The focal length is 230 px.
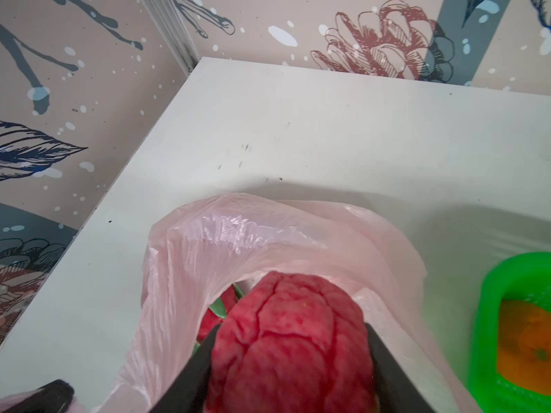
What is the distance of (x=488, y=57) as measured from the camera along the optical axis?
0.356m

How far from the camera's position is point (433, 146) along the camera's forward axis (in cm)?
35.7

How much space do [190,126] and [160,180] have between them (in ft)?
0.417

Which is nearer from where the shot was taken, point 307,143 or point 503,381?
point 503,381

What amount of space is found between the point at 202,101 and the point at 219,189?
9.01 inches

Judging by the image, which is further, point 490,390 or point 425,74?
point 425,74

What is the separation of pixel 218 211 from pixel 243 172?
0.193 m

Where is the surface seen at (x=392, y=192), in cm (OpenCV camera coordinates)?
(18.0, -2.0, 34.3)

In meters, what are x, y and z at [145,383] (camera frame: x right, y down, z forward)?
(-0.077, 0.099, 0.146)

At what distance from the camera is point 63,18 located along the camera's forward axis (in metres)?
0.413

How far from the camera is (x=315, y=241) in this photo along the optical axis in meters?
0.213

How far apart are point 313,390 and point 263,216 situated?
17.4 centimetres

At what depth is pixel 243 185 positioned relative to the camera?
16.20 inches

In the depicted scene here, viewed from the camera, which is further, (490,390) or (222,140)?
(222,140)

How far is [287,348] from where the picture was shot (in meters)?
0.067

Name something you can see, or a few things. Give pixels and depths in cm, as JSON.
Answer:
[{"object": "small red fruit", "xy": [284, 322], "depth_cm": 7.2}]

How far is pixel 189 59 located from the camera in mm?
621

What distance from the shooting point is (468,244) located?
29.0 centimetres
